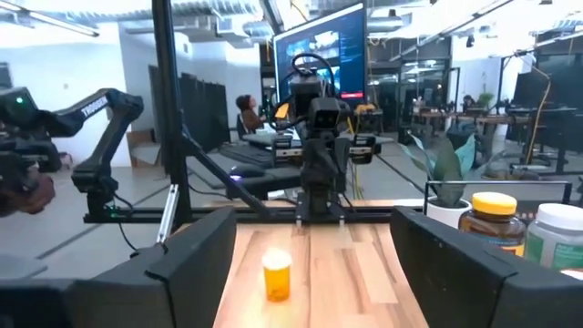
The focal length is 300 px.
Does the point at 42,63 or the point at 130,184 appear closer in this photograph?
the point at 130,184

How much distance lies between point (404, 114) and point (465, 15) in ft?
5.65

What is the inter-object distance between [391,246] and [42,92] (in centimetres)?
578.7

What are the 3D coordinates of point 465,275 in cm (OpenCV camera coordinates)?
(4.1, 2.6, 6.9)

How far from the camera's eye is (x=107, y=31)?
15.623ft

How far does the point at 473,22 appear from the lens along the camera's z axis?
460.8 centimetres

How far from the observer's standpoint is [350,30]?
3.519 ft

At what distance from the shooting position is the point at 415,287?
9.0 cm

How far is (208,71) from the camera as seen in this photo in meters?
5.18

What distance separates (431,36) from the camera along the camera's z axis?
15.912 feet

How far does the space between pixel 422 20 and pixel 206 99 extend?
3.80 m

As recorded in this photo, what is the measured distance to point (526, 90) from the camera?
3.73m

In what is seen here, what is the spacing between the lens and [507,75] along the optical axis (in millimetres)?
4188

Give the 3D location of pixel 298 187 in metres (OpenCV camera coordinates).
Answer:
(0.029, 0.073, 1.029)

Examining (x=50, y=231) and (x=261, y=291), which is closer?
(x=261, y=291)

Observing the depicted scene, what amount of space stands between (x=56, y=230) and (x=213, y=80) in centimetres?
331.4

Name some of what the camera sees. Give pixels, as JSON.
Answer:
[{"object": "seated person", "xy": [248, 112]}]
